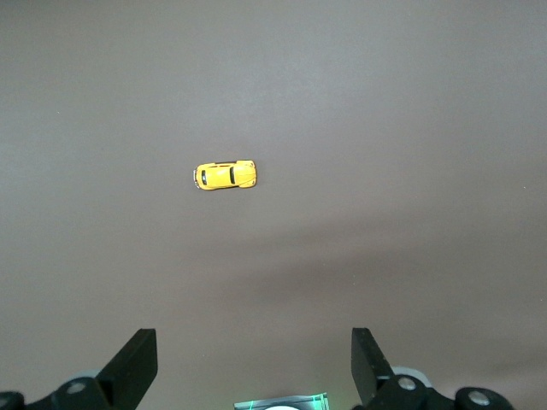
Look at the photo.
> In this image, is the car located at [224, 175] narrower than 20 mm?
no
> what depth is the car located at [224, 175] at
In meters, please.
roughly 0.564 m
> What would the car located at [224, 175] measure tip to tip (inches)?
roughly 4.3 in
